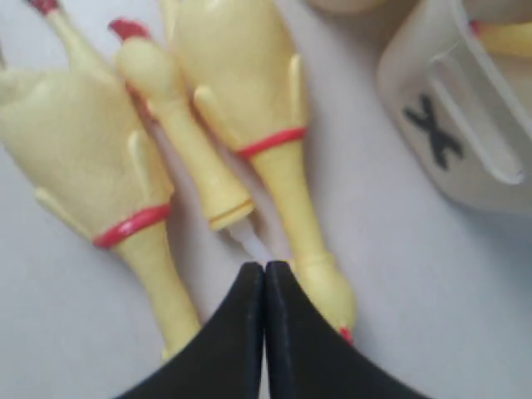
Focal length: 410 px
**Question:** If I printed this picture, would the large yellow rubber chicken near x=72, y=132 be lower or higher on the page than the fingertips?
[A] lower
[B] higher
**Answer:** [B]

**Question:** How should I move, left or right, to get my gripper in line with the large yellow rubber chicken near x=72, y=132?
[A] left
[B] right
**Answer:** [A]

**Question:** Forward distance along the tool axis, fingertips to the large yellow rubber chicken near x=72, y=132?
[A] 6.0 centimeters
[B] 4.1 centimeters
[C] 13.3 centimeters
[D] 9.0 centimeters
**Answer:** [C]

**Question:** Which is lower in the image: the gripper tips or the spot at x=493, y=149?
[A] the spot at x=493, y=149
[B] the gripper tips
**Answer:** [B]

